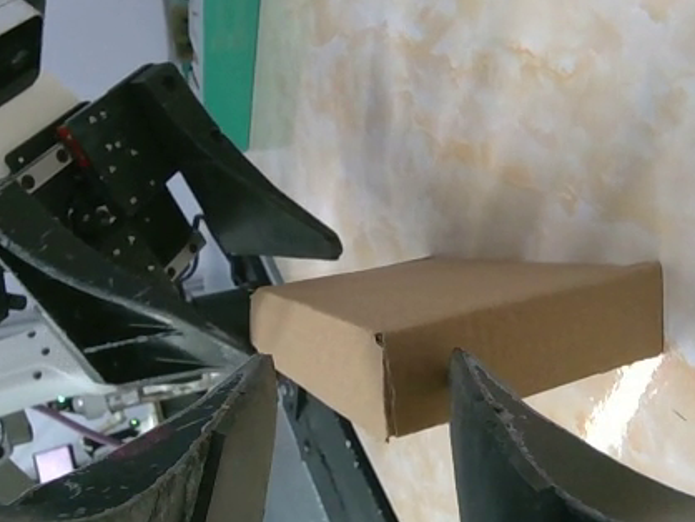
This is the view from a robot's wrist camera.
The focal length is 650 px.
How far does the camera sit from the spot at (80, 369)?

0.518 metres

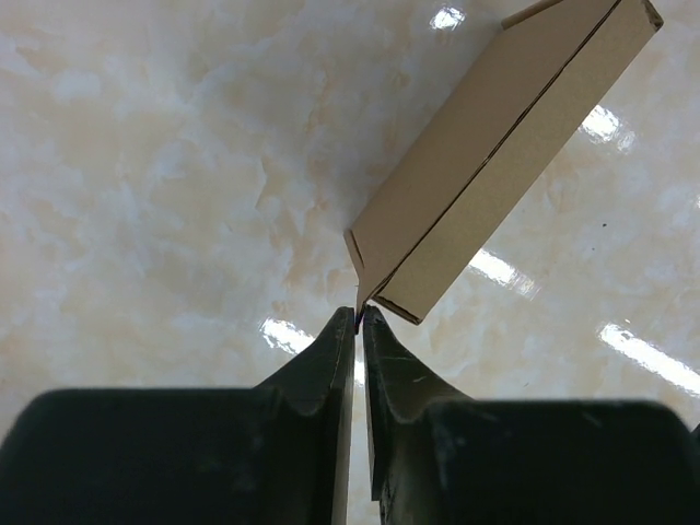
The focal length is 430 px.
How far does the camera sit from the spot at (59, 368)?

0.251 metres

